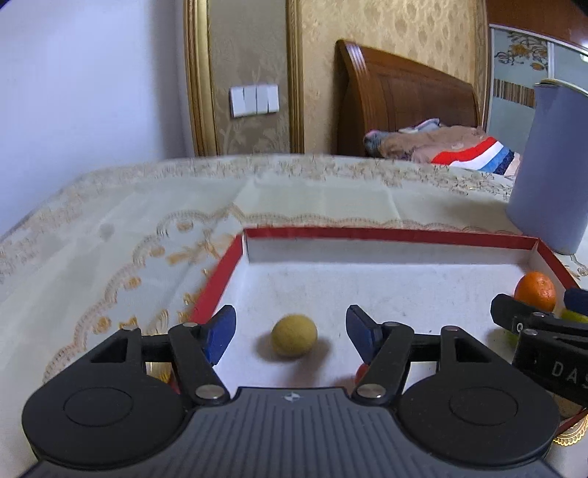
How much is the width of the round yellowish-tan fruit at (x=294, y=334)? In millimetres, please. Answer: Just about 28 mm.
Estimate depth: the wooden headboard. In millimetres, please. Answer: Around 1096 mm.
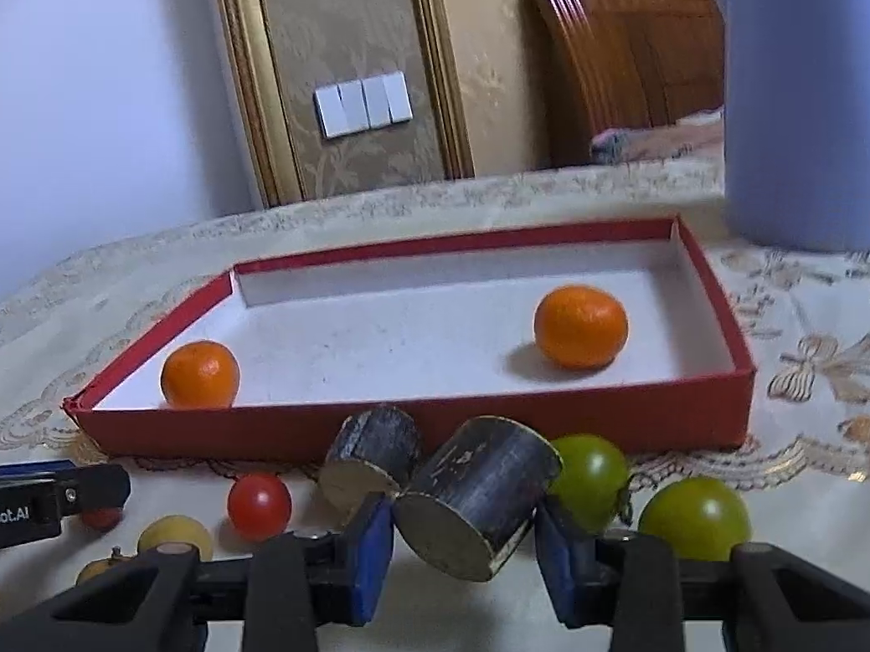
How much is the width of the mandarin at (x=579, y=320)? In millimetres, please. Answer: Just about 44 mm.
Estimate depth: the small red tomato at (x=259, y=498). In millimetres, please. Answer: Around 219 mm.
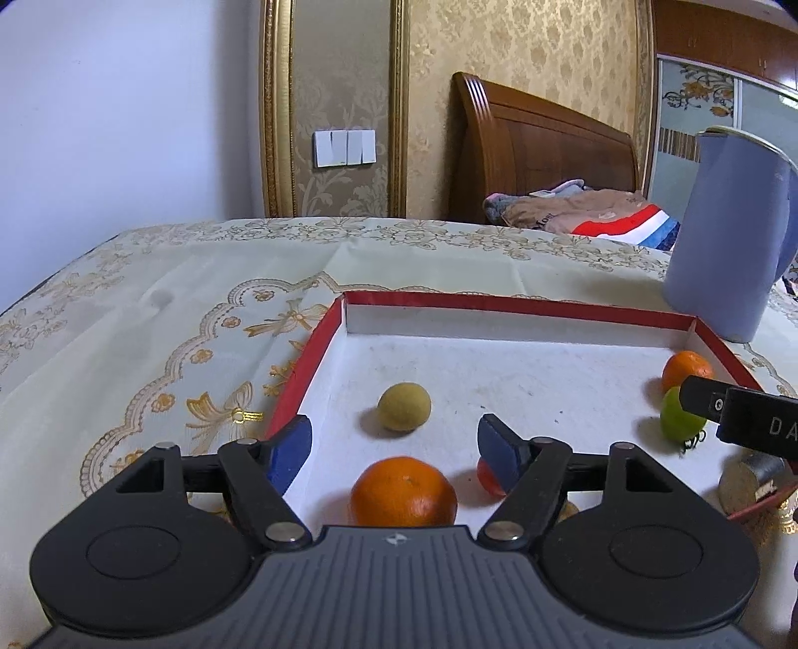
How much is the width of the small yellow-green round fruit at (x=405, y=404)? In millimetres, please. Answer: Just about 29 mm.
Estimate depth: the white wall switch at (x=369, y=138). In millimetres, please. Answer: Around 868 mm.
